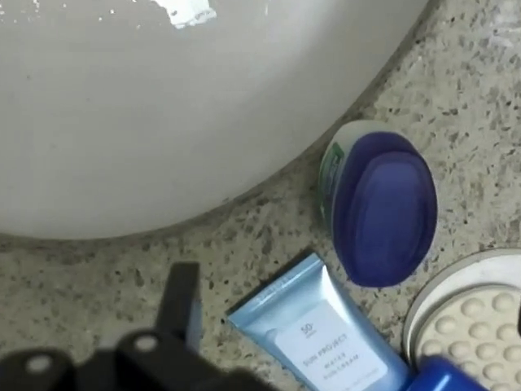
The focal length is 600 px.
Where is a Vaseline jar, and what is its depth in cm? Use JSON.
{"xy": [384, 208], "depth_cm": 20.2}
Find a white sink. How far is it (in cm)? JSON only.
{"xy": [46, 126], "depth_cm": 24.8}
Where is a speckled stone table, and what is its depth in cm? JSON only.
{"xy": [46, 305], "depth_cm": 27.6}
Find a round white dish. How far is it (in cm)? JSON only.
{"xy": [478, 273], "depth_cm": 26.9}
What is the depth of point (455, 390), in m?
0.270
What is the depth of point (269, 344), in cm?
27.6
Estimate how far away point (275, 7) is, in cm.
23.3
